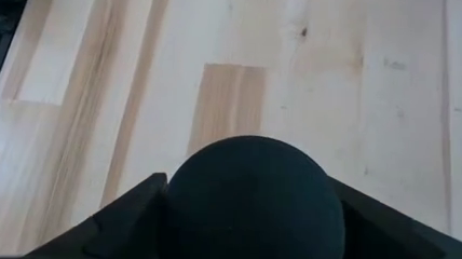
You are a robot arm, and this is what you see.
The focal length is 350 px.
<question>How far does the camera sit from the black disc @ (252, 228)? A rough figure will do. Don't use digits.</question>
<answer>eight centimetres</answer>
